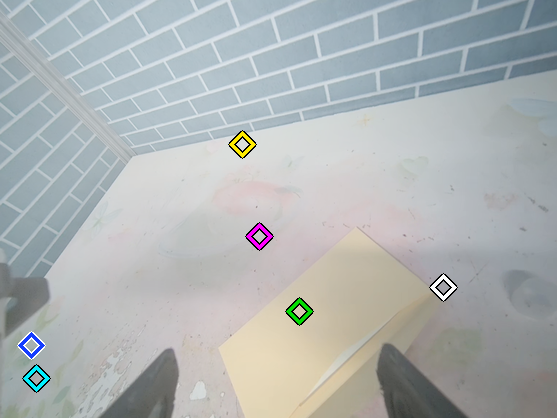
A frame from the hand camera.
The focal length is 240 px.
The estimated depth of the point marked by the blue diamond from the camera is 40.9 centimetres.
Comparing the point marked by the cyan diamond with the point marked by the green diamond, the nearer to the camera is the point marked by the green diamond.
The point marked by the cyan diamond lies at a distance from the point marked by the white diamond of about 57.6 centimetres.
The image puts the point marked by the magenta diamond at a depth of 37.2 centimetres.
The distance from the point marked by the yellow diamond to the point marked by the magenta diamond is 24.8 centimetres.
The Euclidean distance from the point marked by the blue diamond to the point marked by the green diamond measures 48.3 centimetres.
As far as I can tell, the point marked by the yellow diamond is 54.4 centimetres from the camera.
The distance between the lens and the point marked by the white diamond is 24.7 centimetres.
